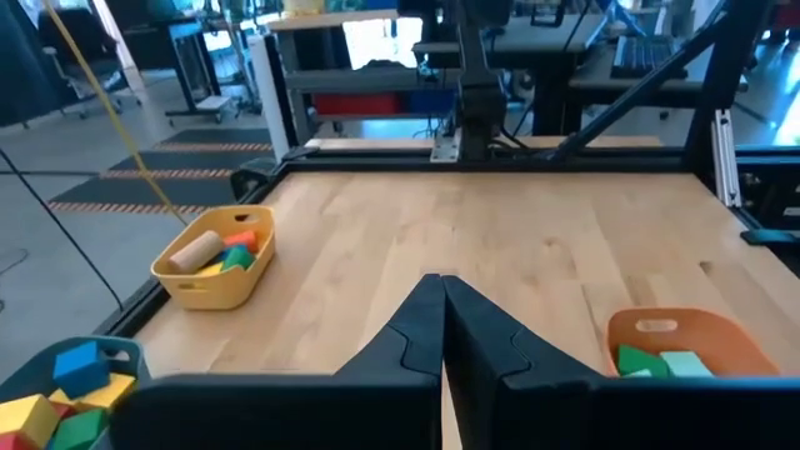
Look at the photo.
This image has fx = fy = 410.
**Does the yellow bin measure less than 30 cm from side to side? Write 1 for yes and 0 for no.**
1

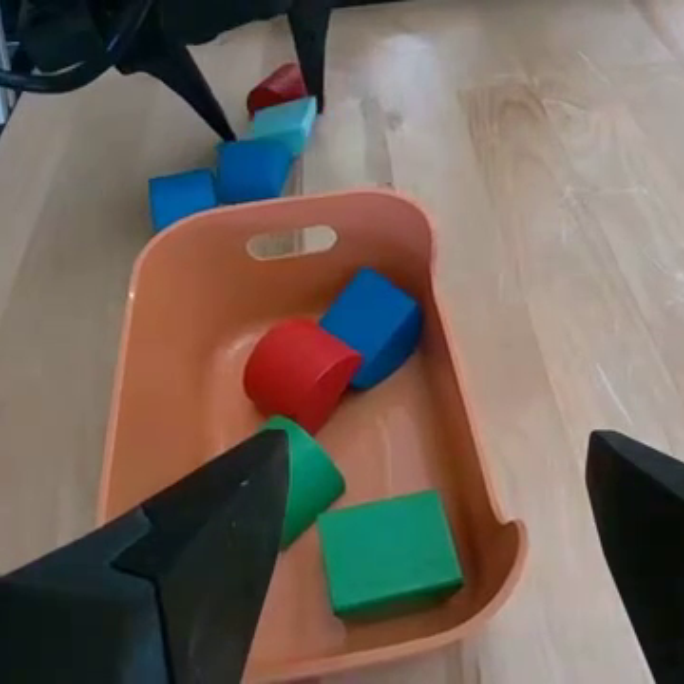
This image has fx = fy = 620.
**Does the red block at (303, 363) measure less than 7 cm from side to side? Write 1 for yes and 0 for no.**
1

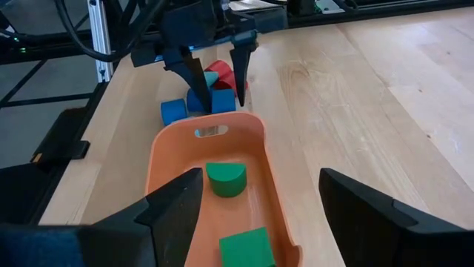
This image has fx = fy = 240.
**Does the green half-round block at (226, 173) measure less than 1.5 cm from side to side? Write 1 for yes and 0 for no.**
0

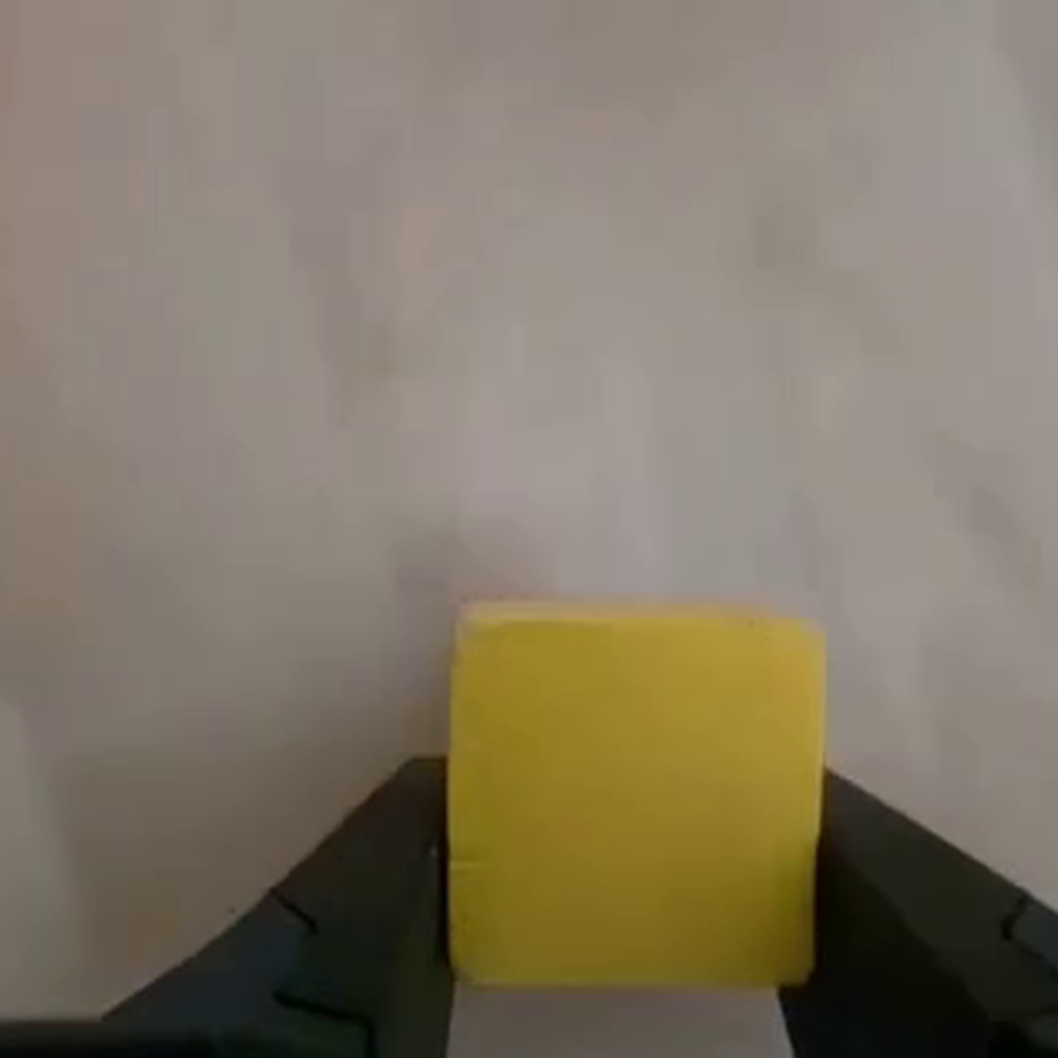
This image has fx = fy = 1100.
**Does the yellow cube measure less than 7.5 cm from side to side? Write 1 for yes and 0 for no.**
1

